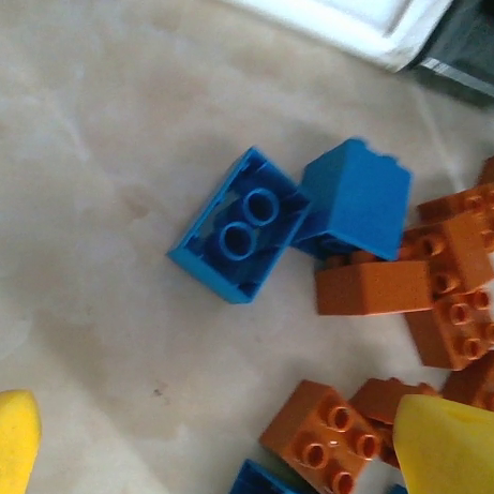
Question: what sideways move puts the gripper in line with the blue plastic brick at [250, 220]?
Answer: For the blue plastic brick at [250, 220]: 1.2 cm to the right.

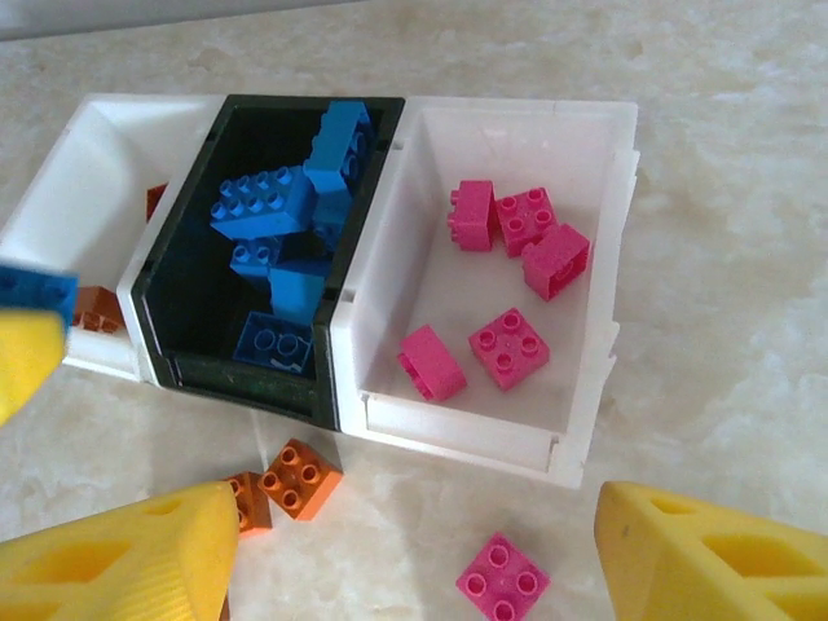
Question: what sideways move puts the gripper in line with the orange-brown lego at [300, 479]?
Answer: For the orange-brown lego at [300, 479]: 6.1 cm to the left.

